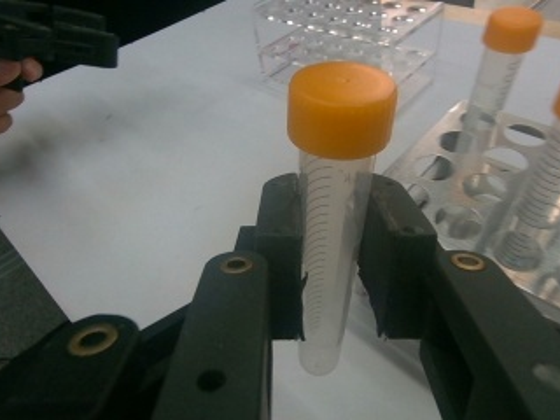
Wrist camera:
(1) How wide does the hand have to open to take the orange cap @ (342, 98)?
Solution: 1.9 centimeters
